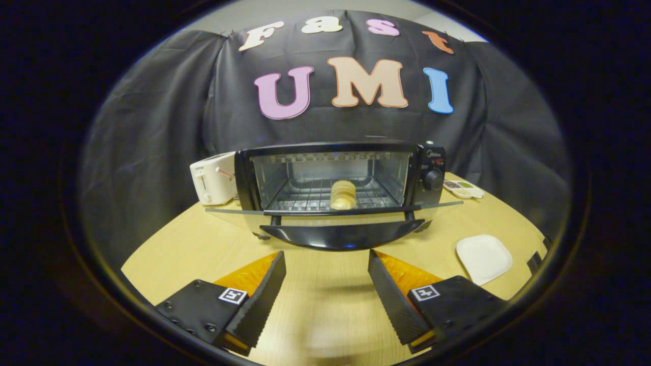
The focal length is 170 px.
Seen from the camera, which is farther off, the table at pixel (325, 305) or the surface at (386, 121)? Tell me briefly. the surface at (386, 121)
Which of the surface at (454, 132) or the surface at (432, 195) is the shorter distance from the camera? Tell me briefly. The surface at (432, 195), it seems.
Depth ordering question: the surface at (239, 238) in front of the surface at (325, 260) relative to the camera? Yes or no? no
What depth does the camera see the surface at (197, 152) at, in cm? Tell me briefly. Roughly 66.1 centimeters.
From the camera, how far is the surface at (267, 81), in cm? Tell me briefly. The depth is 58.8 centimeters.
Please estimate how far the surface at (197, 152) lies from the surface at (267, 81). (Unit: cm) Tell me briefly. Around 55.1 centimeters, point to point.
